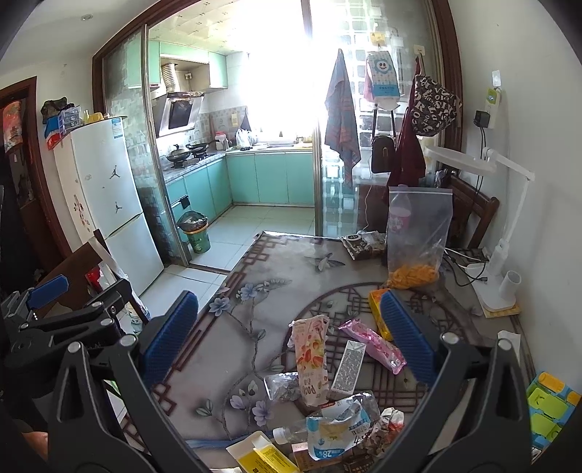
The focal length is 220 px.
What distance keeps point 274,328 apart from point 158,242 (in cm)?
190.7

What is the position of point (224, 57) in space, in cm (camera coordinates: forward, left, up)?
(258.1, 99.9, 260.9)

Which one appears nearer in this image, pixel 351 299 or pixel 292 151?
pixel 351 299

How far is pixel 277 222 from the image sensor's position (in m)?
2.574

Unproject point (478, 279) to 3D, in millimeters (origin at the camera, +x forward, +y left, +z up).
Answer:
(481, -564, -155)

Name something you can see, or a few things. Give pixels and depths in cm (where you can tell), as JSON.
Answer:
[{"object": "crumpled wrapper", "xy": [337, 426]}, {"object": "Pocky wrapper", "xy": [311, 360], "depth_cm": 31.9}]

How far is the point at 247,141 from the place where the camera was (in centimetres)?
292.4

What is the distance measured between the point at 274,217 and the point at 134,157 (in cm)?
171.5

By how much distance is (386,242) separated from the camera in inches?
24.83

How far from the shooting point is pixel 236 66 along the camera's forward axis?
8.720ft

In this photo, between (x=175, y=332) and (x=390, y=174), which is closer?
(x=175, y=332)

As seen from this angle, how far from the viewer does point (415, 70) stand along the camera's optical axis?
2.555ft

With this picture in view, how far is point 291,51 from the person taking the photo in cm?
235.5

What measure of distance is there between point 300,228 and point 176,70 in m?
2.709

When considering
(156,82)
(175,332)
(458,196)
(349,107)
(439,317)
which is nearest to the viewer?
(175,332)

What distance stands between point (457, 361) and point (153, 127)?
75.69 inches

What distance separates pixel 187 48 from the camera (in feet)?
6.107

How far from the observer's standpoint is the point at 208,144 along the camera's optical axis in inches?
104.30
